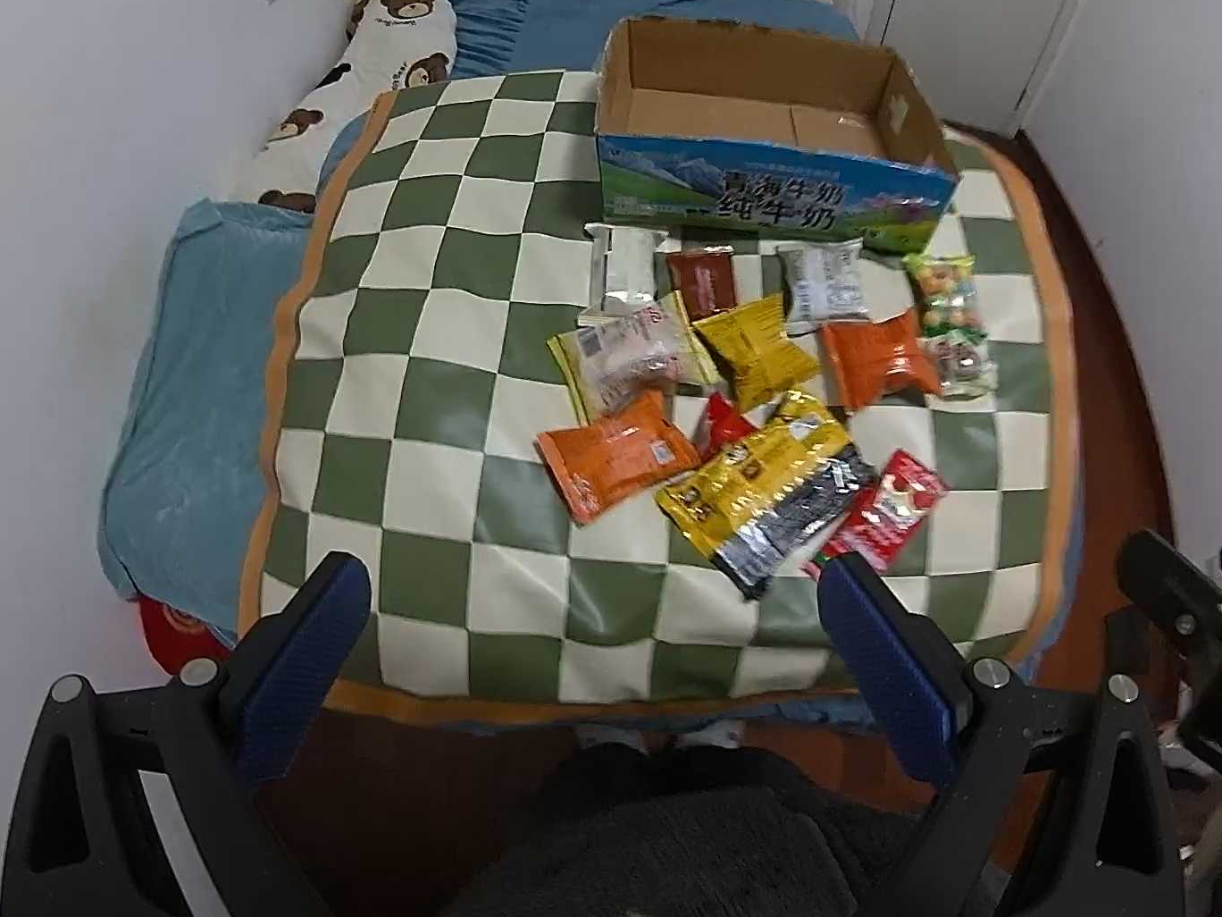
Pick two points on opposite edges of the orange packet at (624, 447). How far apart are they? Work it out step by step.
Actual size: about 3.6 cm
Endpoints: (556, 482), (672, 424)
Apparent size = sqrt((672 - 556)^2 + (482 - 424)^2) = 130 px
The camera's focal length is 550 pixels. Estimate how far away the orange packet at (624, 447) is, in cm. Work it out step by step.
Depth = focal length * actual size / apparent size = 550 * 3.6 / 130 = 15.2 cm
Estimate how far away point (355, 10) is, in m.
0.40
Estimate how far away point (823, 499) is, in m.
0.14
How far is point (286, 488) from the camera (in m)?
0.15
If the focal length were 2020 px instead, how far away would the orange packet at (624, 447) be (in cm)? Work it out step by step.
Depth = focal length * actual size / apparent size = 2020 * 3.6 / 130 = 55.9 cm
